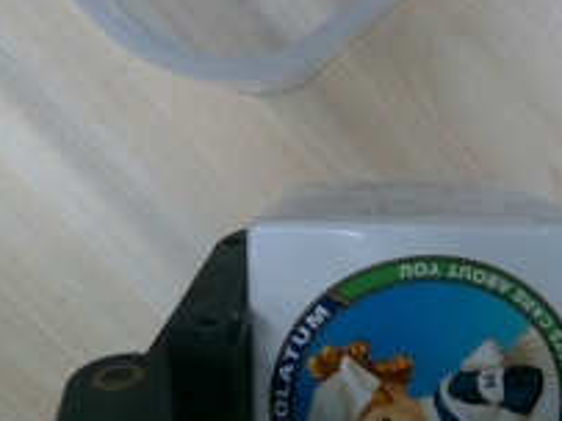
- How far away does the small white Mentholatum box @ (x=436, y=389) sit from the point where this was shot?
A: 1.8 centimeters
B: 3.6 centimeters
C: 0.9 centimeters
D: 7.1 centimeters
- D: 7.1 centimeters
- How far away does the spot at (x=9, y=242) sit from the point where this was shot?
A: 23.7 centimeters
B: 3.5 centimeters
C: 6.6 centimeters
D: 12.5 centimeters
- A: 23.7 centimeters
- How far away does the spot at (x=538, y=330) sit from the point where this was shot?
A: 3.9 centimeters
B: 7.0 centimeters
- B: 7.0 centimeters
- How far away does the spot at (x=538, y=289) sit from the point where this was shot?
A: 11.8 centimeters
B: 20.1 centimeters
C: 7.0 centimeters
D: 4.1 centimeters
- C: 7.0 centimeters
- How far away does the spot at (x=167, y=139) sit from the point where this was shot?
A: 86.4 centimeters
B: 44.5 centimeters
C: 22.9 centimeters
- C: 22.9 centimeters
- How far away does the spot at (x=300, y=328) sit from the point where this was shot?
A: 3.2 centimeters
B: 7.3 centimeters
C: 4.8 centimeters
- B: 7.3 centimeters
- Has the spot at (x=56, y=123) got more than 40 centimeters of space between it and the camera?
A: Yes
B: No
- B: No
